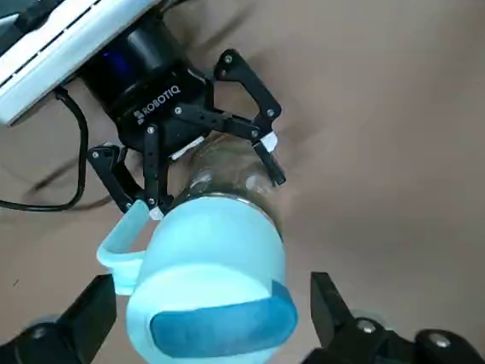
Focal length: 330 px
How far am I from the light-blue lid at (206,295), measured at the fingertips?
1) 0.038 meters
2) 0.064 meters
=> 1
